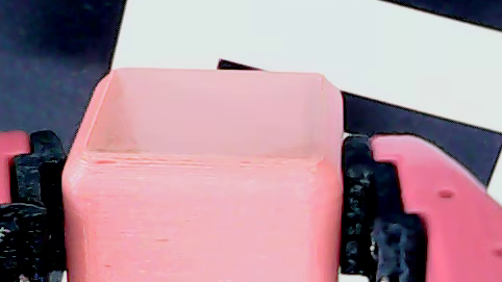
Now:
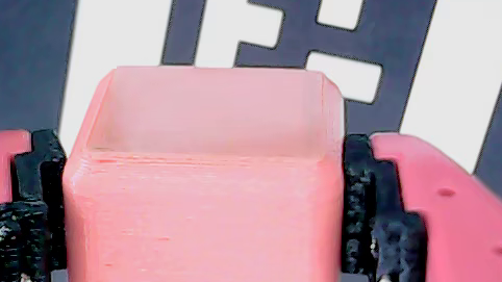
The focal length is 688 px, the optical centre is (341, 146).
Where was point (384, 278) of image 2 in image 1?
on the gripper
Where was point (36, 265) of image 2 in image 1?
on the gripper
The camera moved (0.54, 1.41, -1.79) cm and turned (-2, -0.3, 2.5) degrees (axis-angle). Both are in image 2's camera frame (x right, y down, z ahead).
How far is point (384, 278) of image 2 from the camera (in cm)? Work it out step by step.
In image 1: it moves with the camera, so can't triangulate
Depth by eye ≈ 10.0 cm
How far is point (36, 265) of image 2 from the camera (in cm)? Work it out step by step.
In image 1: it moves with the camera, so can't triangulate
Depth by eye ≈ 10.5 cm
